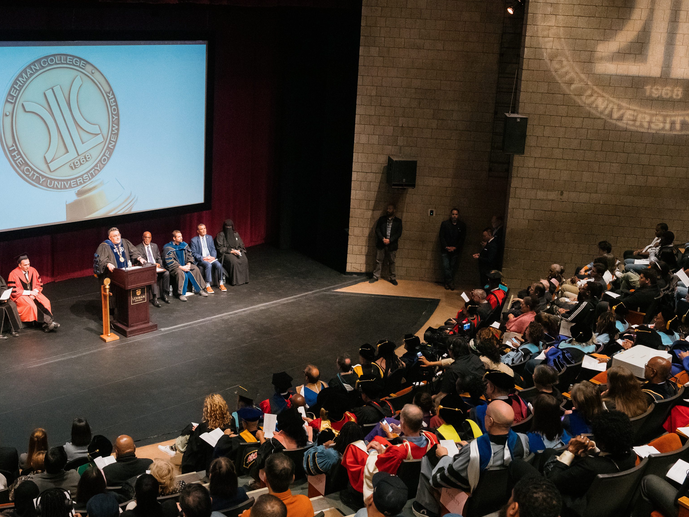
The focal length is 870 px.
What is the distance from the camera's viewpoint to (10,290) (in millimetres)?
10299

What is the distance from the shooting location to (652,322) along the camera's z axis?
27.0 feet

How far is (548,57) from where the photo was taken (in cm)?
1163

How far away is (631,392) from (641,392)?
0.07 meters

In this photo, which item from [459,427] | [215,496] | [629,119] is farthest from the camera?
[629,119]

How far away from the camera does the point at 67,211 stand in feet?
37.9

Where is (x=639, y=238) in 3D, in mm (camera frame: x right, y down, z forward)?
(4094, -275, 12112)

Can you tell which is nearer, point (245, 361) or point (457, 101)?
point (245, 361)

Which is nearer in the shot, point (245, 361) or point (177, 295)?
point (245, 361)

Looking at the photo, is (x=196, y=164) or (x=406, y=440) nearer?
(x=406, y=440)

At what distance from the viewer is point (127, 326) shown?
10.4m

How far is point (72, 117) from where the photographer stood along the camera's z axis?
11273 mm

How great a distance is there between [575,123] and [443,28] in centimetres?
231

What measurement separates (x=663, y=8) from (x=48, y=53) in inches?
312

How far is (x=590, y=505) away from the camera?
4.47m

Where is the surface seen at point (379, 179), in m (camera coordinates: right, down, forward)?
(0.53, -1.19, 13.00)

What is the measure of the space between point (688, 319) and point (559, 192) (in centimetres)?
449

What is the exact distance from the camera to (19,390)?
8776mm

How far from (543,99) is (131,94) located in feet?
18.5

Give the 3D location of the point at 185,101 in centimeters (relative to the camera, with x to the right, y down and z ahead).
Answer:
(-231, -227, 1248)

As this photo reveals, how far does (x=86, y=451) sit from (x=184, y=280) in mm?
5716

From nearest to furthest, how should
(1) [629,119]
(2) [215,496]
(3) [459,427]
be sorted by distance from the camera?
(2) [215,496] < (3) [459,427] < (1) [629,119]

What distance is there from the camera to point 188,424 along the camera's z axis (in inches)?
284
